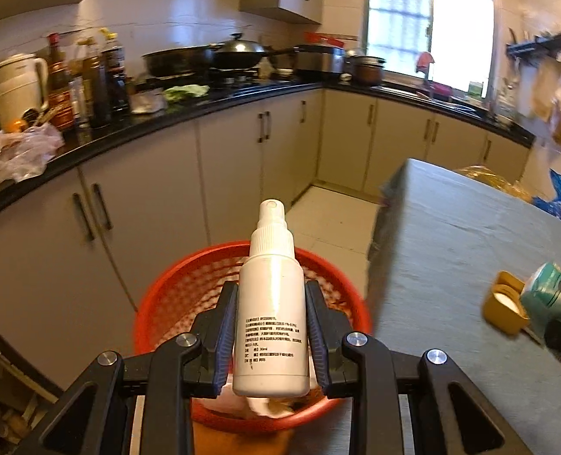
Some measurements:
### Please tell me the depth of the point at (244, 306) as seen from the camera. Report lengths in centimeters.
10.4 cm

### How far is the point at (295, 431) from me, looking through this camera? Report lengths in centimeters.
16.0 cm

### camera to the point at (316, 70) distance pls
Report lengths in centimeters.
150.3 cm

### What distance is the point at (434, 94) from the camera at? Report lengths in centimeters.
157.5 cm

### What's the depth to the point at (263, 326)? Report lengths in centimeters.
9.5 cm

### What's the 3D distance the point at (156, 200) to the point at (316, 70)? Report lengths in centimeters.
136.7 cm

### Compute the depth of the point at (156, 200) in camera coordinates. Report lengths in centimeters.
70.1 cm

